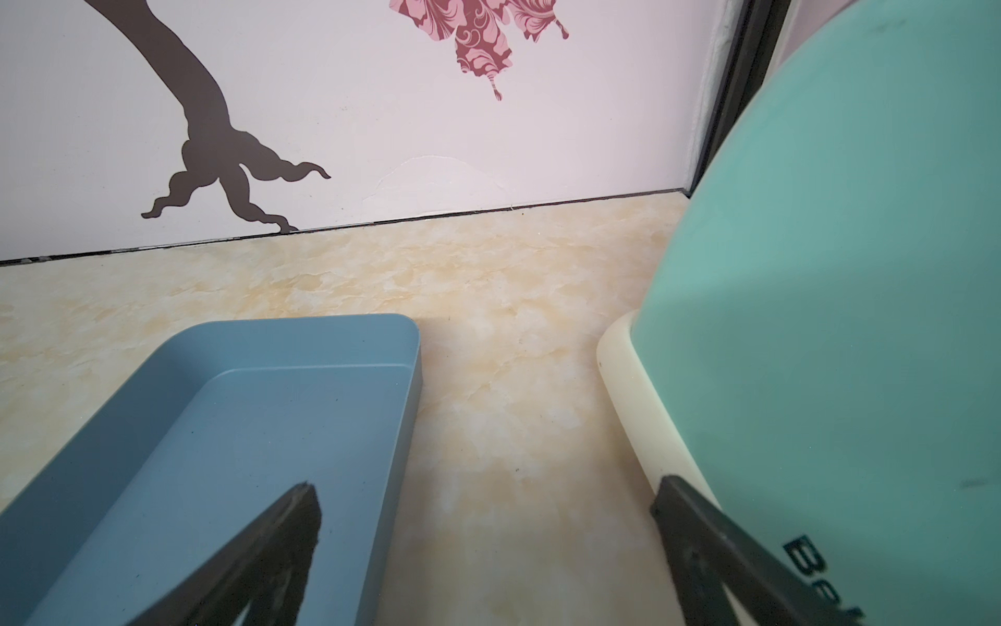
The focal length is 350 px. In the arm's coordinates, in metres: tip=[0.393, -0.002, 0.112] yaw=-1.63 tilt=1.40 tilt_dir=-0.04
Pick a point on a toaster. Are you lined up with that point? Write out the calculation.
Toaster: pixel (841, 272)
Where the gripper would land if lowered straight down: (511, 620)
Offset right in the picture ≈ 0.096 m
Offset up in the picture ≈ 0.034 m
Picture right, in the arm's axes = (cos(yaw), sin(yaw)) = (cos(-1.63), sin(-1.63)) = (-0.059, -0.998)
Picture up, in the arm's axes = (-sin(yaw), cos(yaw)) = (0.998, -0.059)
Move = offset right × picture right + offset up × picture up = 0.096 × (-0.059, -0.998) + 0.034 × (0.998, -0.059) = (0.028, -0.098) m
New position = tip + move = (0.393, -0.002) + (0.028, -0.098) = (0.421, -0.100) m
Distance to move = √(0.028² + (-0.098)²) = 0.102 m
Lined up (within 0.02 m)? 0.102 ≥ 0.02, so no
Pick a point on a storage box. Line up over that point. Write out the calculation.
Storage box: pixel (304, 422)
Where the gripper would land if lowered straight down: (511, 620)
Offset right in the picture ≈ -0.134 m
Offset up in the picture ≈ 0.097 m
Picture right, in the arm's axes = (cos(yaw), sin(yaw)) = (cos(-1.63), sin(-1.63)) = (-0.059, -0.998)
Picture up, in the arm's axes = (-sin(yaw), cos(yaw)) = (0.998, -0.059)
Move = offset right × picture right + offset up × picture up = -0.134 × (-0.059, -0.998) + 0.097 × (0.998, -0.059) = (0.105, 0.128) m
New position = tip + move = (0.393, -0.002) + (0.105, 0.128) = (0.498, 0.126) m
Distance to move = √(0.105² + 0.128²) = 0.166 m
Already lined up (within 0.02 m)? 0.166 ≥ 0.02, so no
